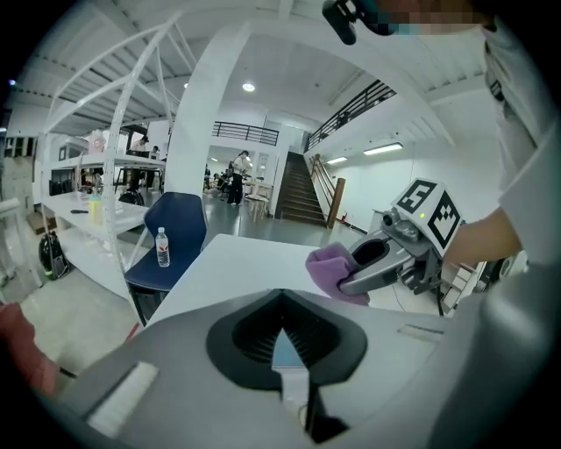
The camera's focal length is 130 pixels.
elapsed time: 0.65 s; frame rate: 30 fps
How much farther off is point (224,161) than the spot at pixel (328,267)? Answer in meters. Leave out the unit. 4.58
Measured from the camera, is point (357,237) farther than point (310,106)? no
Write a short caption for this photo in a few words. Gripper's fisheye view of a bright workspace
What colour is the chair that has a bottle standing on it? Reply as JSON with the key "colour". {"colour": "dark blue"}
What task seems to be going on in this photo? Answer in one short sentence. Someone is using a hand-held gripper to handle a soft purple item at a white table.
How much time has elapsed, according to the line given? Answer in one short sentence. The elapsed time is 0.65 s.
